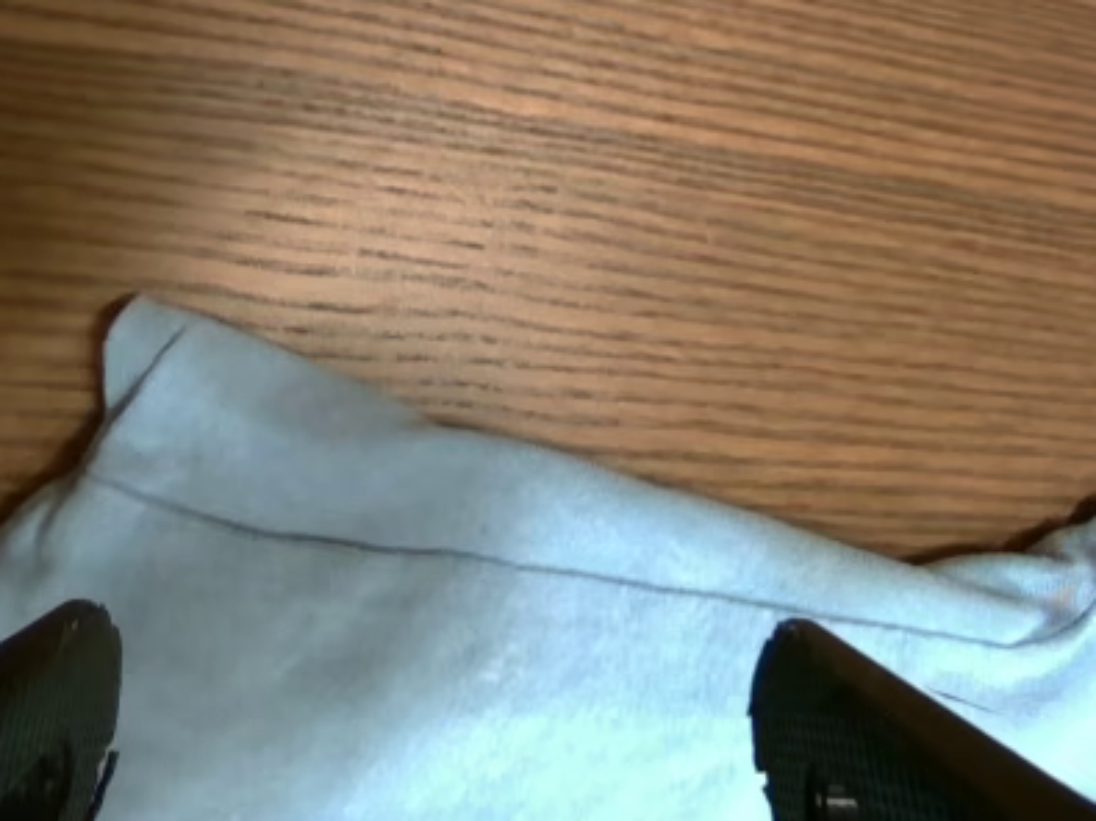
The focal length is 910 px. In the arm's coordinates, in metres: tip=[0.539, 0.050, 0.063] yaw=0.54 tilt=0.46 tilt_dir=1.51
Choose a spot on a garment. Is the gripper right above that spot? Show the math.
Garment: at (445, 622)
Spot straight below the gripper: (335, 494)
Error right in the image ≈ 0.019 m
Error up in the image ≈ -0.024 m
Image right, in the arm's axes = (cos(yaw), sin(yaw)) = (cos(0.54), sin(0.54)) = (0.858, 0.514)
Image up, in the arm's axes = (-sin(yaw), cos(yaw)) = (-0.514, 0.858)
Move = error right × image right + error up × image up = 0.019 × (0.858, 0.514) + (-0.024) × (-0.514, 0.858) = (0.029, -0.011) m
Goal = tip + move = (0.539, 0.050) + (0.029, -0.011) = (0.568, 0.039) m
Length of the move = √(0.029² + (-0.011)²) = 0.031 m
Lined up (within 0.02 m)? 0.031 ≥ 0.02, so no
